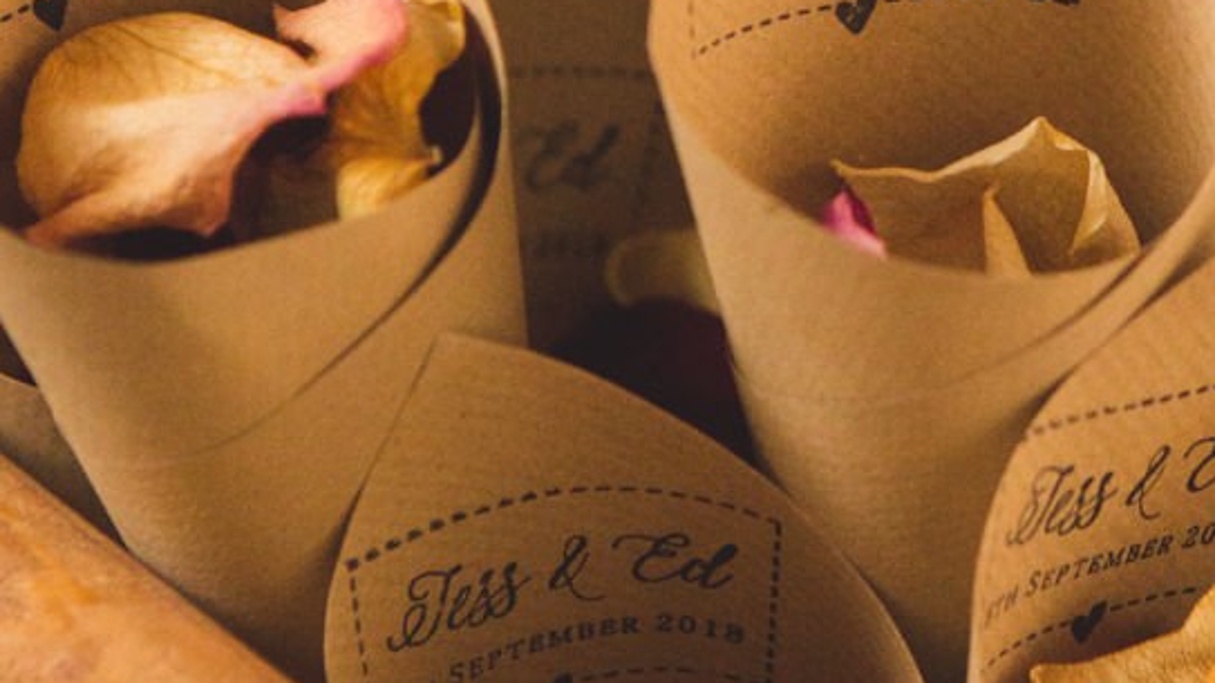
What's the end-to-end length of the dried rose petal at pixel [184, 108]?
A: 7.0 centimeters B: 4.3 centimeters C: 2.6 centimeters

B

